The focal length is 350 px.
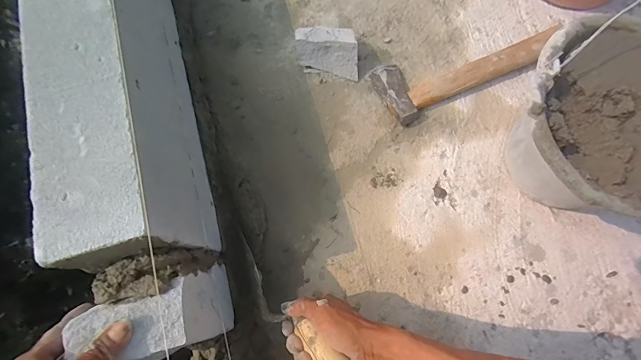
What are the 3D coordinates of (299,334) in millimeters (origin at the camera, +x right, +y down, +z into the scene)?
(-24, 179, 395)

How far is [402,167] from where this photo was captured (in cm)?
55.3

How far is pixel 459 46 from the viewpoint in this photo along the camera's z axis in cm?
62.4

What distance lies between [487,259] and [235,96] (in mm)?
485

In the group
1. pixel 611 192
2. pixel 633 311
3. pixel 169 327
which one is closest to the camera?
pixel 169 327

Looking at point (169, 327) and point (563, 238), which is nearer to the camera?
point (169, 327)

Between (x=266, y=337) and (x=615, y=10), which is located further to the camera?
(x=615, y=10)

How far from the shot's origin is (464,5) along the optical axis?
65.1cm

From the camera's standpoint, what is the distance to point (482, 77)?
0.570 meters

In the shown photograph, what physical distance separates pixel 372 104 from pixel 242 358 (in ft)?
1.420

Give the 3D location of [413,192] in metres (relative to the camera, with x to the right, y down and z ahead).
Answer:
(0.146, 0.020, 0.538)

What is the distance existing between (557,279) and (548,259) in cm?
3.0

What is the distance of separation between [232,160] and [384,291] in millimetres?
314

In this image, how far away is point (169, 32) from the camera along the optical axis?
574mm

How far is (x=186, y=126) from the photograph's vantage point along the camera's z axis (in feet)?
1.649

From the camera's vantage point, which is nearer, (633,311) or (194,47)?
(633,311)

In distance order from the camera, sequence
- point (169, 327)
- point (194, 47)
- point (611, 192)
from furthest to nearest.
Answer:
point (194, 47), point (611, 192), point (169, 327)

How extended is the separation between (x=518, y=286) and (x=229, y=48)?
61.8 cm

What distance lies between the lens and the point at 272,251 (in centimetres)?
52.2

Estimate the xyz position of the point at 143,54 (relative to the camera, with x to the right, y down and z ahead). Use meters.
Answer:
(-0.206, -0.146, 0.417)

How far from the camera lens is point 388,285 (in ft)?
1.643

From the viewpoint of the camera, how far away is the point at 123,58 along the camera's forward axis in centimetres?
37.3

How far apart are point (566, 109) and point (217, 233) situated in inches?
19.18
